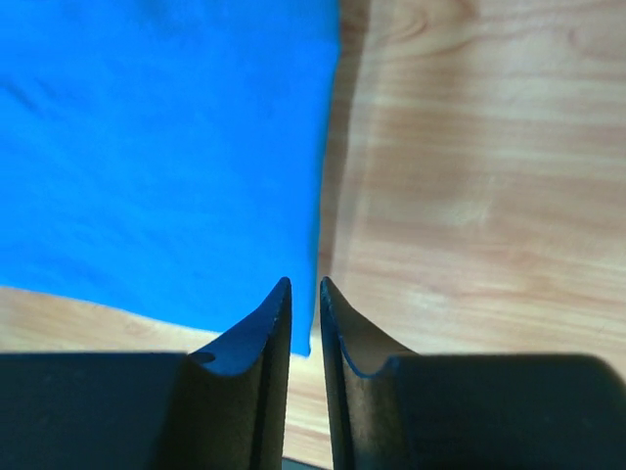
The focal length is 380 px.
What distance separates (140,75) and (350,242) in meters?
0.109

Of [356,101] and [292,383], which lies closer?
[356,101]

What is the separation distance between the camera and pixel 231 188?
0.158 meters

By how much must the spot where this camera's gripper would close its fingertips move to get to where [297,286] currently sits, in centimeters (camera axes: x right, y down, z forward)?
(-0.4, 0.5, 3.5)

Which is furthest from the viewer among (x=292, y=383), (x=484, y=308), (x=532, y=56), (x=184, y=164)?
(x=292, y=383)

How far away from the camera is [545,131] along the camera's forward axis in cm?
12.5

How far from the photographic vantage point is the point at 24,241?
22.2 cm

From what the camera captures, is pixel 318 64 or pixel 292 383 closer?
pixel 318 64

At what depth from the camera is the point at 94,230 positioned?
198 millimetres

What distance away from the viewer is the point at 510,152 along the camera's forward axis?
5.21 inches

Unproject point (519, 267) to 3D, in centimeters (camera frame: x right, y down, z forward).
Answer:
(9.0, 1.5, 16.0)

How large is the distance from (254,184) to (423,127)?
0.068 metres

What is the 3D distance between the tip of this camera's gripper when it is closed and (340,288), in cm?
5.1

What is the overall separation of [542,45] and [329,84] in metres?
0.065

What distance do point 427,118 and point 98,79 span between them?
0.125 metres

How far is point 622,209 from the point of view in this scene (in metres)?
0.134

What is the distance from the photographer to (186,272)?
0.194 meters

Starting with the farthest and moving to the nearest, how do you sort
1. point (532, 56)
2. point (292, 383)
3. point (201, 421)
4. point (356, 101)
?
point (292, 383) → point (356, 101) → point (532, 56) → point (201, 421)

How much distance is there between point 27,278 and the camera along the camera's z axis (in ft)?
0.774

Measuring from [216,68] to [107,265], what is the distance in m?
0.139

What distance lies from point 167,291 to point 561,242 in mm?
189

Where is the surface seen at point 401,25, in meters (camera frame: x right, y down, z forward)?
(0.029, -0.065, 0.118)

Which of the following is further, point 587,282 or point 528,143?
point 587,282

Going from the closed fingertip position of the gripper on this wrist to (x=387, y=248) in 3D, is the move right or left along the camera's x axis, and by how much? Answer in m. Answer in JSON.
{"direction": "right", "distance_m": 0.037}

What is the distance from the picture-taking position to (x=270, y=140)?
141 millimetres

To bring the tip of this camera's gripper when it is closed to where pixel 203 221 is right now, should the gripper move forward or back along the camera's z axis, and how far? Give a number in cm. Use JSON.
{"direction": "forward", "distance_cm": 2.3}

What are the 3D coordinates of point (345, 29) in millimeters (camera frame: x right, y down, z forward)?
(12, -66, 123)
